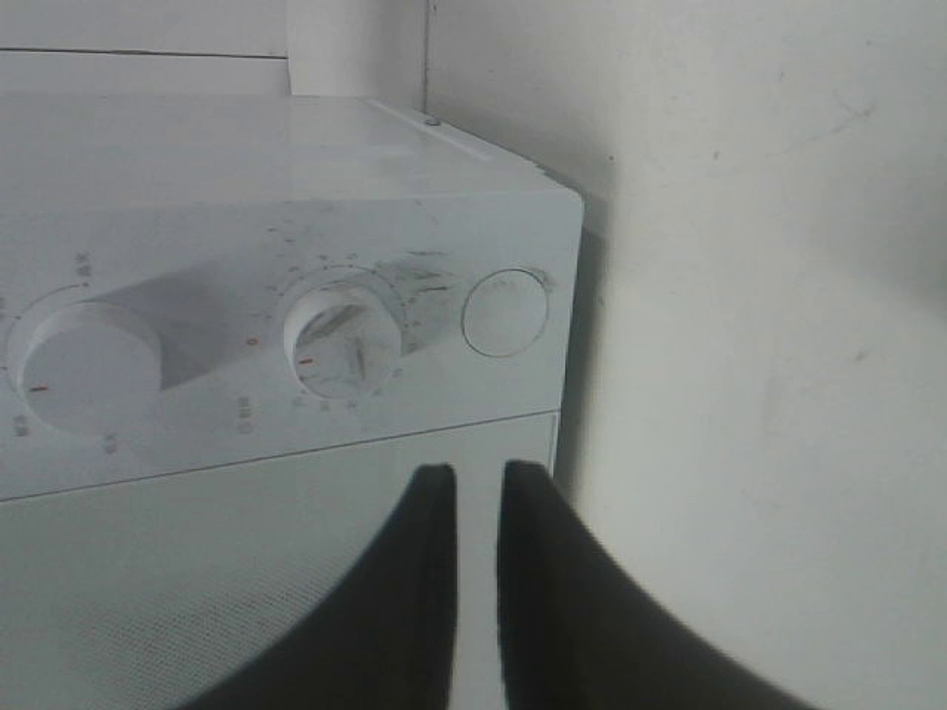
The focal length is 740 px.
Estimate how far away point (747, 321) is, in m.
0.223
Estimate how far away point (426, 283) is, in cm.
26.0
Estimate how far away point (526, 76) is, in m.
0.348
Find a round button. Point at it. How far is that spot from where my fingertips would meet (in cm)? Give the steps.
Where the fingertips would meet: pixel (474, 518), depth ≈ 12.0 cm
Round button: pixel (506, 311), depth ≈ 27.7 cm
Ahead = object depth − fingertip depth = 27.7 − 12.0 = 15.7 cm
Right of the fingertips ≈ 1.2 cm
Down from the fingertips ≈ -3.7 cm
Total distance = √(ahead² + right² + down²) = √(15.7² + 1.2² + (-3.7)²) = 16.2 cm
